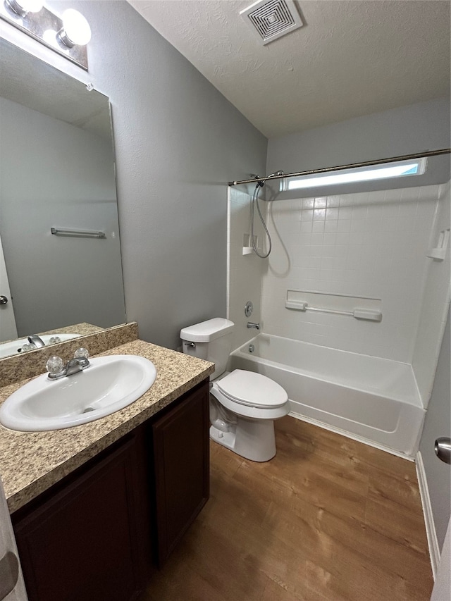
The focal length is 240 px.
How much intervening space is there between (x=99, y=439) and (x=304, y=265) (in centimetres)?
226

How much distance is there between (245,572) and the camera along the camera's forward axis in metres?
1.04

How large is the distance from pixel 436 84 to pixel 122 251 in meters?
2.26

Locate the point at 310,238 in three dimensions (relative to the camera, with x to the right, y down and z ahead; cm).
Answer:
(83, -61, 239)

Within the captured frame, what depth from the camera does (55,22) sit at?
895 mm

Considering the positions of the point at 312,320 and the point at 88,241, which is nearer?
the point at 88,241

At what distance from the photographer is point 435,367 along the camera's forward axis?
58.4 inches

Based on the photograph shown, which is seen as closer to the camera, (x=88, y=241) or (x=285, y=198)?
(x=88, y=241)

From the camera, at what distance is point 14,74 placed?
2.74 feet

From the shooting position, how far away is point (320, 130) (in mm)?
2168

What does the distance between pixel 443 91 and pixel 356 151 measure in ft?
1.90

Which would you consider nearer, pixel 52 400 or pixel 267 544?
pixel 52 400

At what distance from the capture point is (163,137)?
1346 mm

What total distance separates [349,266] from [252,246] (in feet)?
2.99

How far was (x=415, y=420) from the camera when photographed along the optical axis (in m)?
1.58

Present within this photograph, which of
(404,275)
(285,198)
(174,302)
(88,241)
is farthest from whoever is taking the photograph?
(285,198)

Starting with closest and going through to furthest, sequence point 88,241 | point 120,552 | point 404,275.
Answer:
point 120,552 → point 88,241 → point 404,275

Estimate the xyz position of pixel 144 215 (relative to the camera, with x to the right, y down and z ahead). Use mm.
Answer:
(-435, -452, 1302)

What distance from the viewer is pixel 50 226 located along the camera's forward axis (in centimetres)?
95

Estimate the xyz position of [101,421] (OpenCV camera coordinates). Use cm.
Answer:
(-35, 34, 69)

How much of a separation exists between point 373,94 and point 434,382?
1.97 m

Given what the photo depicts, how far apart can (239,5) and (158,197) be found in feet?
2.96

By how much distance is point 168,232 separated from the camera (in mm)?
1452
